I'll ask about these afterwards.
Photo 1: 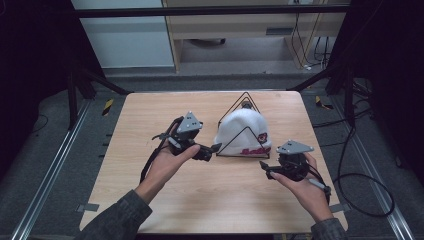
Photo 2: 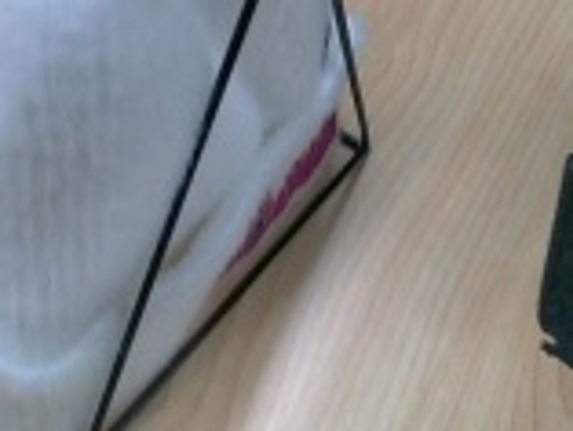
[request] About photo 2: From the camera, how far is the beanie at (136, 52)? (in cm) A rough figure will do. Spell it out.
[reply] eighteen centimetres
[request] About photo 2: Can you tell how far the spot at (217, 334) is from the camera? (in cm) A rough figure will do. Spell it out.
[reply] thirty-one centimetres
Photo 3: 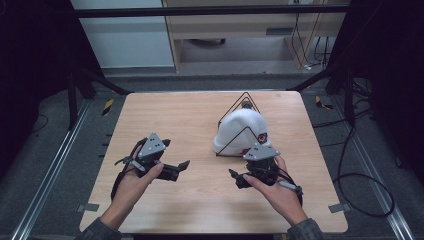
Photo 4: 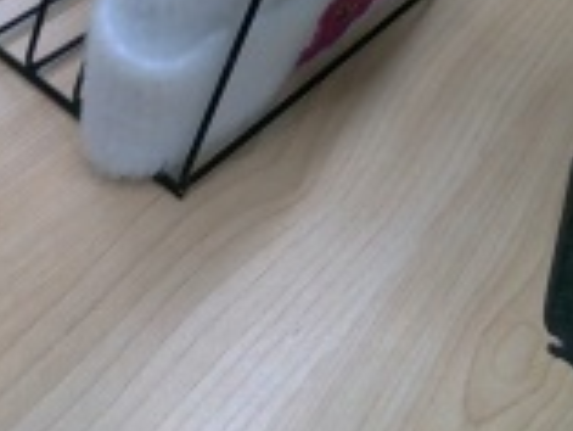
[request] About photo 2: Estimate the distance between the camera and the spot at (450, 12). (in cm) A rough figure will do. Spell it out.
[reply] forty-five centimetres
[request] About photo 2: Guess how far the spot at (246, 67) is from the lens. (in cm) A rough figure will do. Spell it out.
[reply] twenty-four centimetres
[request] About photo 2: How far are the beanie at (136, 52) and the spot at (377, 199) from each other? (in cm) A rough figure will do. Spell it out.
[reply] twenty centimetres
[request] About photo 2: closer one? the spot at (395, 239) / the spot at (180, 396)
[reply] the spot at (180, 396)
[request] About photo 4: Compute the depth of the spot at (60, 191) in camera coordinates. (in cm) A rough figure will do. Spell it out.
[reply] thirty centimetres
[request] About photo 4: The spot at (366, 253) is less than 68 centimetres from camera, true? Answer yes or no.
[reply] yes
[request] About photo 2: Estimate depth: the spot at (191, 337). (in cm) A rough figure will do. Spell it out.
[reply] thirty centimetres
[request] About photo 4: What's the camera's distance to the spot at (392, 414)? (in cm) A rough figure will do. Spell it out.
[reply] twenty-seven centimetres
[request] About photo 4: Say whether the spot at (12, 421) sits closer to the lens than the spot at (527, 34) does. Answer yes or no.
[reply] yes
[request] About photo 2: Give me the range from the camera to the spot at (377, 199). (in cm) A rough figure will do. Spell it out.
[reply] thirty-six centimetres
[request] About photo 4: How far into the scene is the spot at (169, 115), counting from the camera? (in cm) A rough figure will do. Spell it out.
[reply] twenty-eight centimetres
